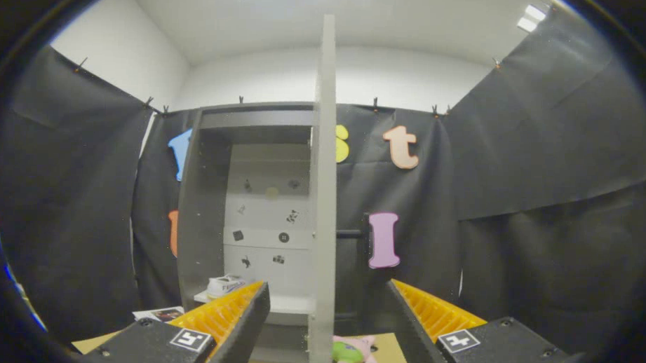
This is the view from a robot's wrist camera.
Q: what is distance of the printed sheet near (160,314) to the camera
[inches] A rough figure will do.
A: approximately 23 in
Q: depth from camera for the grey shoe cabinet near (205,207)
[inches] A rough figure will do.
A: approximately 26 in
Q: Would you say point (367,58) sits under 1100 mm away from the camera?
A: no
